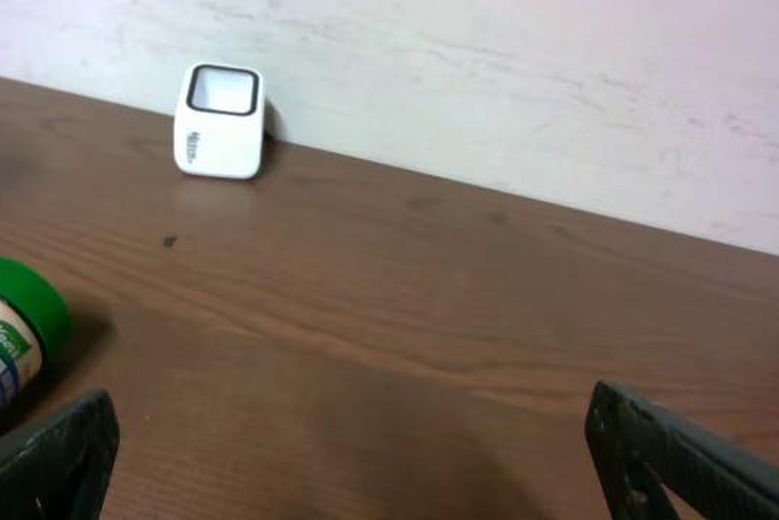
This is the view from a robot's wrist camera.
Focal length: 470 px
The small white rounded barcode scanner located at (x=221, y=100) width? about 86 millimeters
